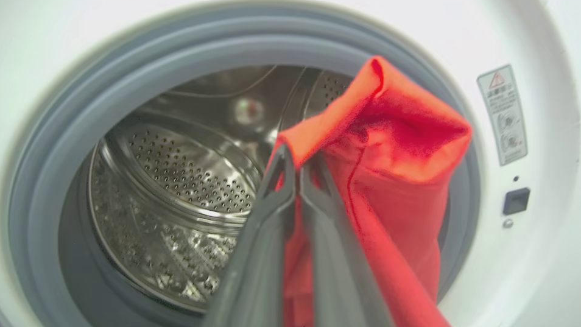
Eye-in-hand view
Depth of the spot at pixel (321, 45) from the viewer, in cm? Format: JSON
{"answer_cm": 16.6}
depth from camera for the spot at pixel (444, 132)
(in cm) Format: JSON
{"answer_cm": 9.6}
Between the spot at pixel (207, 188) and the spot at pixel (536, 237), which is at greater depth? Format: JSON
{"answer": "spot at pixel (207, 188)"}
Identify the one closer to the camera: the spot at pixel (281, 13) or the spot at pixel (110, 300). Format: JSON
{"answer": "spot at pixel (281, 13)"}
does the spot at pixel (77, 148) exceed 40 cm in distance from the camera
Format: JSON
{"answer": false}
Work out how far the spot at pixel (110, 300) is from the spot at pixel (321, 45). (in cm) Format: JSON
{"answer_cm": 27.4}
